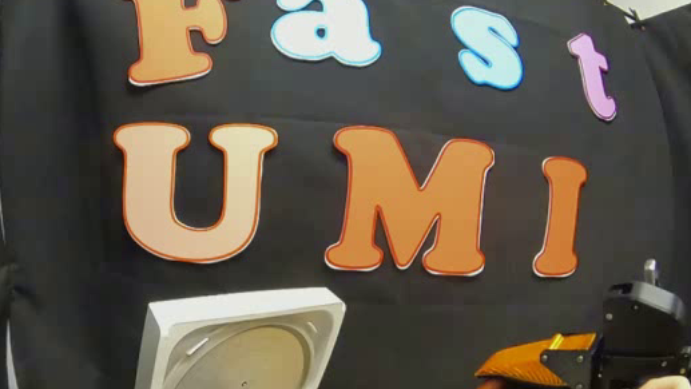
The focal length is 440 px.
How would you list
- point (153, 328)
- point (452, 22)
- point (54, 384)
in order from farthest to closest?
1. point (452, 22)
2. point (54, 384)
3. point (153, 328)

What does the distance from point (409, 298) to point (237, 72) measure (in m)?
0.62

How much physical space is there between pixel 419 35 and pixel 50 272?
101.5 cm

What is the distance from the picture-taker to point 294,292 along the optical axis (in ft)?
1.36

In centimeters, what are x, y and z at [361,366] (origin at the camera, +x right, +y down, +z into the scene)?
(6.0, 39.0, 82.9)

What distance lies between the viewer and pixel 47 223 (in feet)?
2.37

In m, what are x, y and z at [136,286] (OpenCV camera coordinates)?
(-0.411, 0.213, 0.761)

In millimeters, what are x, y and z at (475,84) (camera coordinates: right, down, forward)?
(321, -274, 928)

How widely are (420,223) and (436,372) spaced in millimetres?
360

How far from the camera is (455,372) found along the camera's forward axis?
871 mm

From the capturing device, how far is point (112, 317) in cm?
75.0

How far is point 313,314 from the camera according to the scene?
0.41 metres

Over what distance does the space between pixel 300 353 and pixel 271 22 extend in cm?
74.5

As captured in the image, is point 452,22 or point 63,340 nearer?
point 63,340

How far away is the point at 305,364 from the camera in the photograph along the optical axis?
1.404ft

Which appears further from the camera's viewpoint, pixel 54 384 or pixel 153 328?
pixel 54 384

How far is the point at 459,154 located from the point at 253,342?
67.5 centimetres

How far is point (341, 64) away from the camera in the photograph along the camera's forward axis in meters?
0.87

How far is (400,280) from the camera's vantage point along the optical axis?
2.804ft

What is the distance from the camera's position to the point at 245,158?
80.5 centimetres

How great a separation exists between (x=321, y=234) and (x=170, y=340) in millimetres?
546

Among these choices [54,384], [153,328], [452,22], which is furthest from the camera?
[452,22]

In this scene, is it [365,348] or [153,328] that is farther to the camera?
[365,348]
